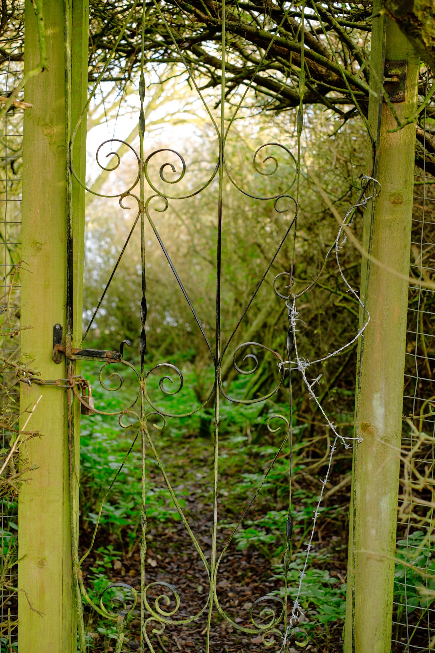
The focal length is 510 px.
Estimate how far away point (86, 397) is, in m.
1.803
